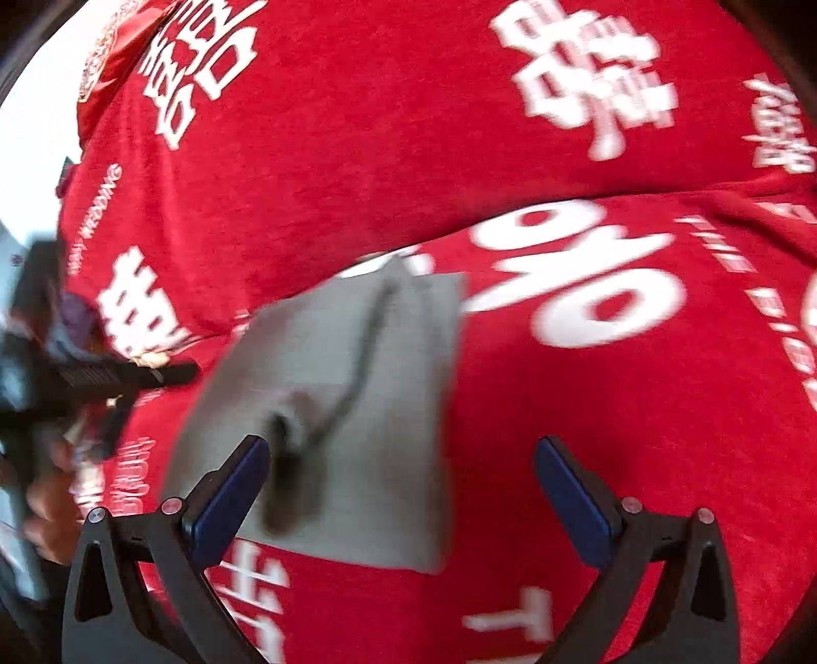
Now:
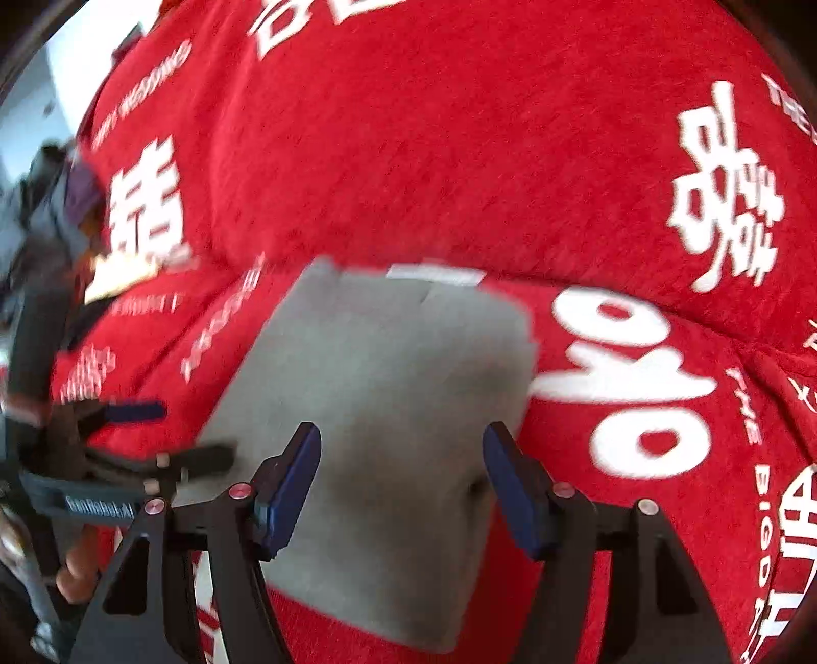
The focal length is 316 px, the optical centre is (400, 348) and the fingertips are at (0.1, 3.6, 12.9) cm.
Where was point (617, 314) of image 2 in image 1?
[540, 219]
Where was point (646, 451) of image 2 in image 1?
[603, 318]
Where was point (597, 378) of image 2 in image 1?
[530, 278]
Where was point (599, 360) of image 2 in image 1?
[530, 262]
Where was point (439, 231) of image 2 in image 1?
[356, 222]
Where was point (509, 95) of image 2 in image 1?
[354, 89]
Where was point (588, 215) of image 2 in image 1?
[461, 147]
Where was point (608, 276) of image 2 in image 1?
[512, 191]
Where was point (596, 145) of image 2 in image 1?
[435, 89]
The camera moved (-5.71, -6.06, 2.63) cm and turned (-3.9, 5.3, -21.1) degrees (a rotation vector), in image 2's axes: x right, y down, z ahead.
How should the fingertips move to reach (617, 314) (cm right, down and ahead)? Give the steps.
In image 1: (540, 219)
Lens distortion: too large to triangulate
Depth by eye ~ 25.4 cm
Right of the camera ~ 21.2 cm
Down from the camera ~ -3.4 cm
Offset = (right, down, depth) - fingertips = (21.2, -3.4, 25.4) - (0.1, 3.6, 12.9) = (21.1, -7.0, 12.5) cm
Between the fingers? no
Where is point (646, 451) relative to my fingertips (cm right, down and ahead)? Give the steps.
In image 1: (603, 318)
Lens distortion: too large to triangulate
Depth by eye ~ 16.8 cm
Right of the camera ~ 17.9 cm
Down from the camera ~ 7.5 cm
Offset = (right, down, depth) - fingertips = (17.9, 7.5, 16.8) - (0.1, 3.6, 12.9) = (17.8, 3.9, 3.9) cm
Between the fingers? no
